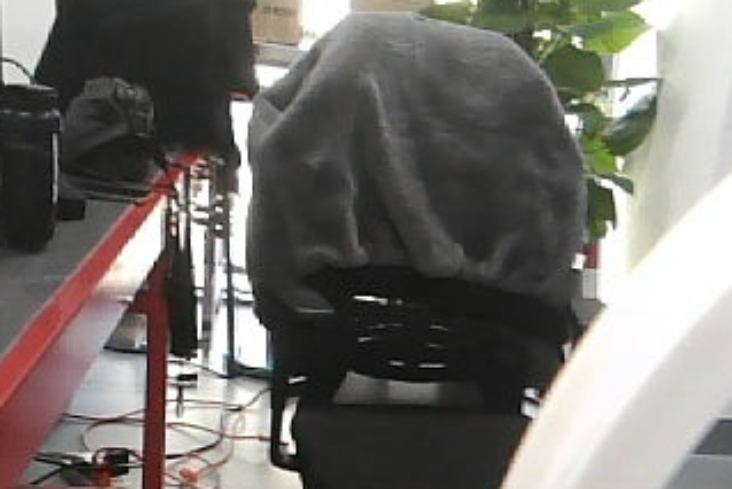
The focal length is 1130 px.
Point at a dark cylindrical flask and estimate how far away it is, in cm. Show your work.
Pixel: (26, 111)
Endpoints: (25, 86), (25, 249)
Size in pixels = 249 - 86 = 163 px
True size ~ 20.6 cm
Depth = focal length * true size / size in pixels = 1130 * 20.6 / 163 = 142.8 cm
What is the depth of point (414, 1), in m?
3.067
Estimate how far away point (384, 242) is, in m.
2.092
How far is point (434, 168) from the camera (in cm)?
209.0
